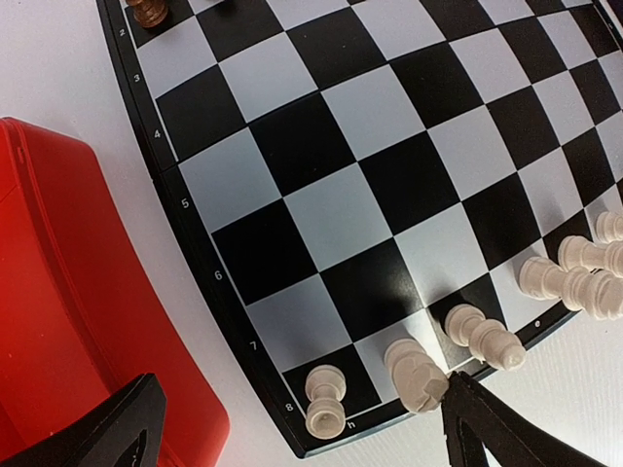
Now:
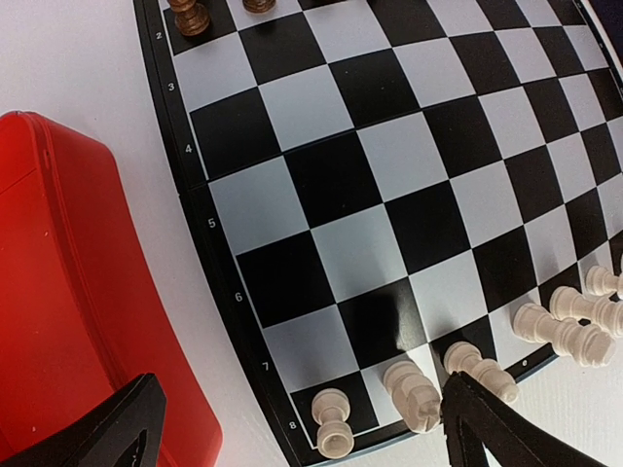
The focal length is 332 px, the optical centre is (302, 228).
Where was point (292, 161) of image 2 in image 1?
[258, 132]
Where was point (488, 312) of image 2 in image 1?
[488, 270]
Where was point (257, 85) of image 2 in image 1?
[217, 62]
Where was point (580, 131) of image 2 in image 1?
[569, 69]
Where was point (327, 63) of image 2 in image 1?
[284, 31]
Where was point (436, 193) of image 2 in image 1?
[414, 145]
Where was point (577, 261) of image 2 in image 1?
[584, 207]
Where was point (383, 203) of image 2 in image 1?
[356, 162]
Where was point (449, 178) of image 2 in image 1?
[426, 129]
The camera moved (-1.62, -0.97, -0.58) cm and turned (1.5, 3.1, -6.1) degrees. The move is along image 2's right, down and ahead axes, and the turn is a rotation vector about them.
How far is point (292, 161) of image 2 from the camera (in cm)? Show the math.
Same point in image 1: (258, 132)
Lens distortion: small
Without the rotation = (258, 132) rotated by (-1.5, -3.1, 6.1) degrees = (250, 136)
Shift in x = 250 − 292 = -42 px
Pixels from centre = 250 − 302 = -52 px
Depth = (focal length × move right − pixels from centre × move ahead) / shift = (332 × (-1.62) − (-52) × (-0.58)) / (-42) = (-537.84 − 30.16) / (-42) = -568 / (-42) = 13.5 cm
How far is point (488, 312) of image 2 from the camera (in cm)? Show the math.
Same point in image 1: (488, 270)
Lens distortion: too large to triangulate
Estimated depth ≈ 13.1 cm
